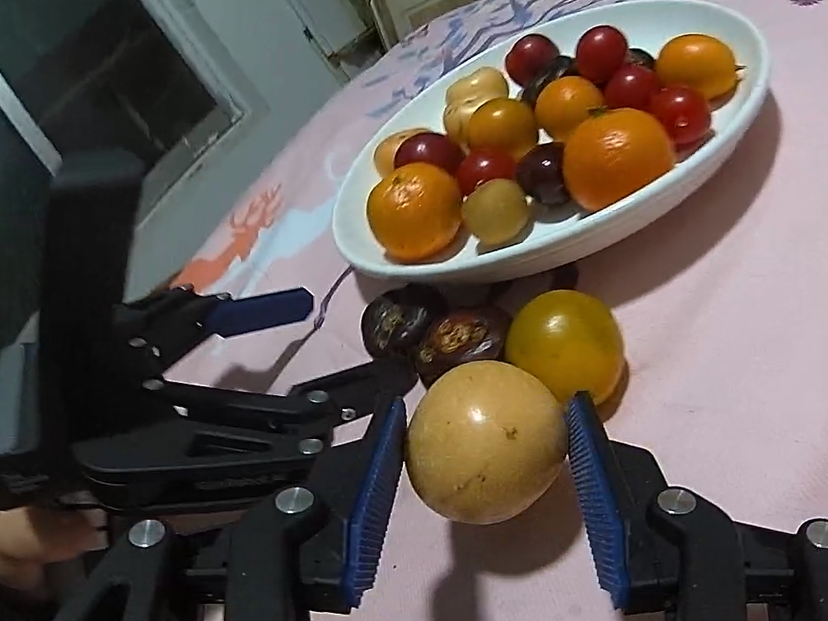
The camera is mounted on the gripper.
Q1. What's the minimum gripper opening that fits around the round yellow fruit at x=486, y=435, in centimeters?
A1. 4

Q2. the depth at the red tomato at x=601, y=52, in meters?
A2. 0.23

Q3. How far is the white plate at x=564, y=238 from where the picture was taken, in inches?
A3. 7

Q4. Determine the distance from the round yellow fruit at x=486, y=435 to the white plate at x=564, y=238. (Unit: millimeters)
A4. 81

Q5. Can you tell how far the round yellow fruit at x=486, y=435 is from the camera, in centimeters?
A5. 10

